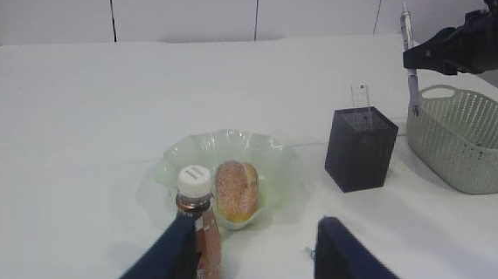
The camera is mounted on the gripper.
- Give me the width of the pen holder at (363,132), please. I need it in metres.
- It measures about 0.094 m.
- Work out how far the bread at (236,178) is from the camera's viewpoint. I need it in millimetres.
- I'd say 583 mm.
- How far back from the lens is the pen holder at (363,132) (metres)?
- It's 0.620 m away.
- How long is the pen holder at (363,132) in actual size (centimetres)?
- It comes to about 13.7 cm.
